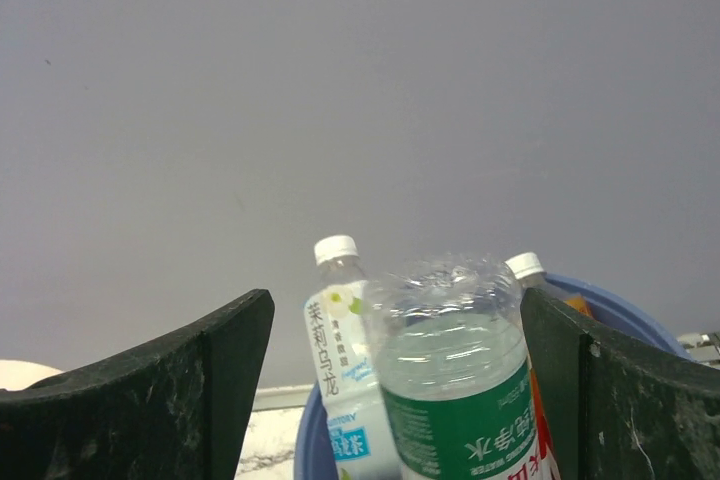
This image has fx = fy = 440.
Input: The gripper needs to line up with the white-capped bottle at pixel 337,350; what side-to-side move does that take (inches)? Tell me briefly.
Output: About 1.6 in left, I think.
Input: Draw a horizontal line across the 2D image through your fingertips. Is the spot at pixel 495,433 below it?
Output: Yes.
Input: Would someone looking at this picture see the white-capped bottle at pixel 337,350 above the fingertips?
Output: No.
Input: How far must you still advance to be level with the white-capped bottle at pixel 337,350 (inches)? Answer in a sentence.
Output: That'd be 1.6 in.
